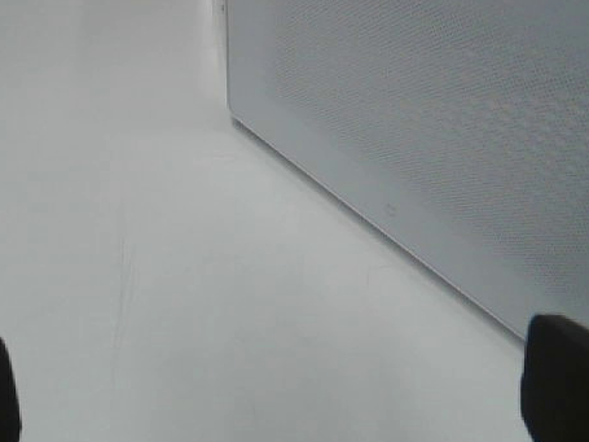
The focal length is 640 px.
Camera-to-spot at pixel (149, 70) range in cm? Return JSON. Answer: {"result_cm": 59.8}
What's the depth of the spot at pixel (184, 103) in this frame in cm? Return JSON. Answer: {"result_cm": 56.9}
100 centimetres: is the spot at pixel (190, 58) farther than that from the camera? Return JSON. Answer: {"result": false}
